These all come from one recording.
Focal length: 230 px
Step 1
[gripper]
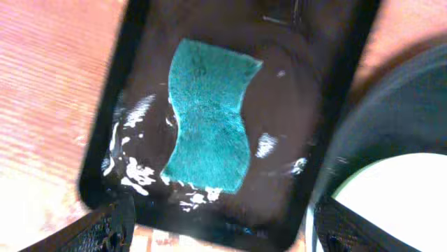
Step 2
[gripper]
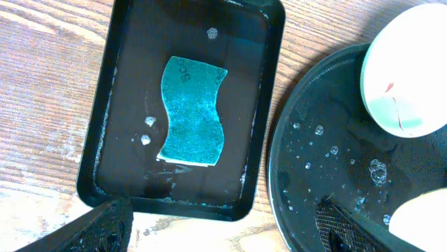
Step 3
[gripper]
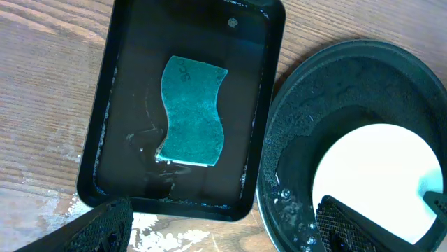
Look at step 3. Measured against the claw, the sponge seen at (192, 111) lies left.
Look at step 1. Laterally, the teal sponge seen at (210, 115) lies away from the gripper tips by 13 mm left.
